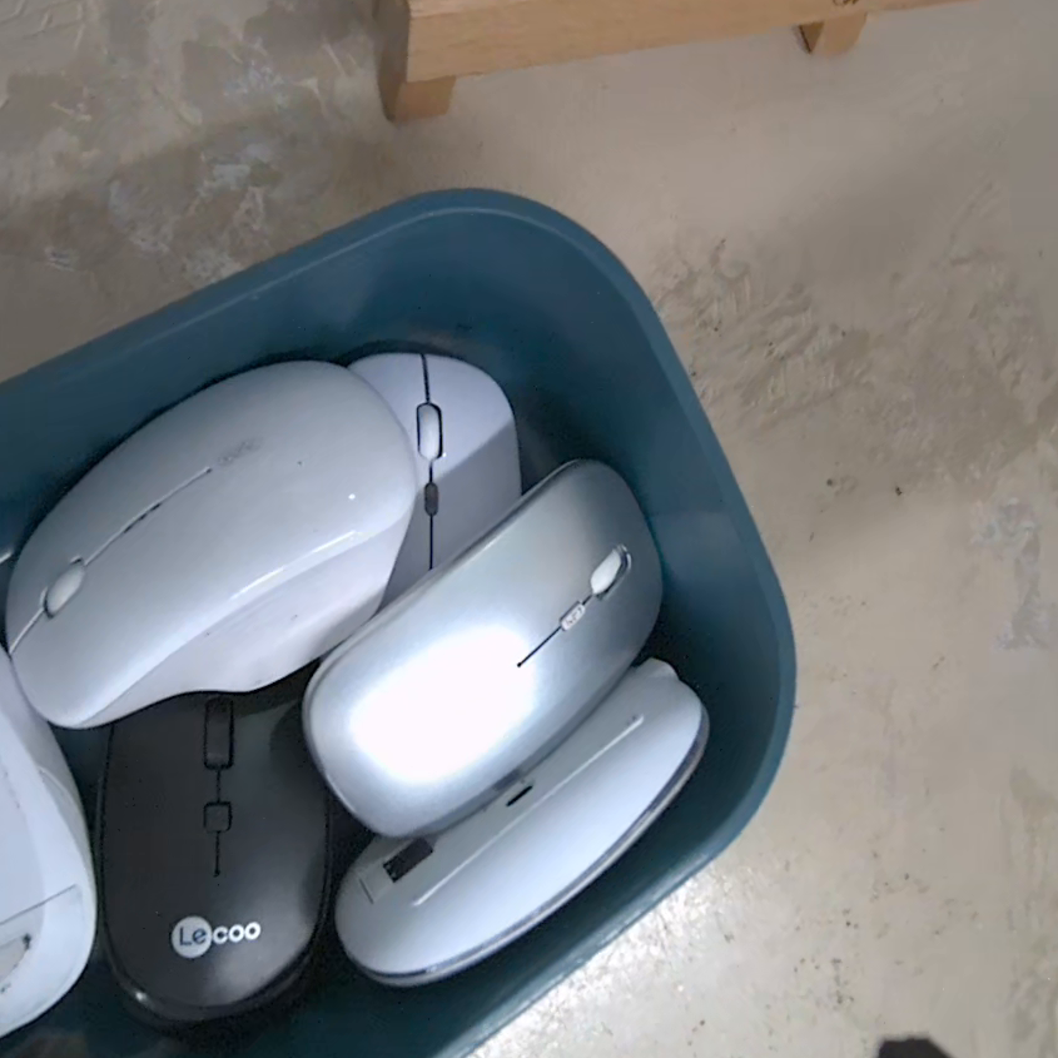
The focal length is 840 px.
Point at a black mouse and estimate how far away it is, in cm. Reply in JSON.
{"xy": [223, 833], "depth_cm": 20.8}
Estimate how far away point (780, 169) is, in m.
0.29
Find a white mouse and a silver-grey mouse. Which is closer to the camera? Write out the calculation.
White mouse: pixel (207, 562), depth: about 19.1 cm
Silver-grey mouse: pixel (482, 666), depth: about 21.8 cm
Compare the depths: 19.1 < 21.8
Answer: white mouse
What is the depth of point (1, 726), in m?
0.19
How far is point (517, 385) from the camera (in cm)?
24.7
